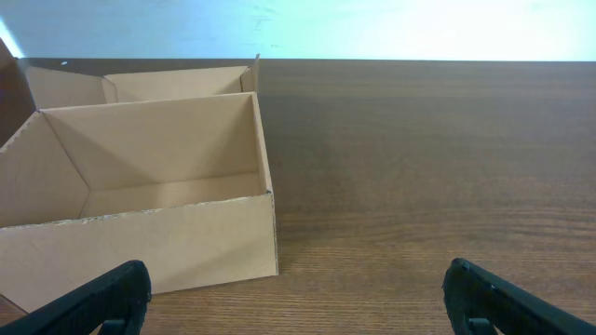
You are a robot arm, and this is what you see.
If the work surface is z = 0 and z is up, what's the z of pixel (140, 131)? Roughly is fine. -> Approx. 0.07 meters
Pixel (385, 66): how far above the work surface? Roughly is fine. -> Approx. 0.00 meters
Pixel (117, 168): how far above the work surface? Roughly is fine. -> Approx. 0.03 meters
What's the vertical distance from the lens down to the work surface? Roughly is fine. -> Approx. 0.24 meters
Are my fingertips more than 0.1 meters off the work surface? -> Yes
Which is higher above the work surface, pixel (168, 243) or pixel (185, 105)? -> Pixel (185, 105)
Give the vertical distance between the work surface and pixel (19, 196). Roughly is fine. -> Approx. 0.06 meters
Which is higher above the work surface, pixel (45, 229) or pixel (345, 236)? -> Pixel (45, 229)
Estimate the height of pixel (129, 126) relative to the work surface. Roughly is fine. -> Approx. 0.08 meters
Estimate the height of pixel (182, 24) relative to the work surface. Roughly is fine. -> Approx. 0.06 meters
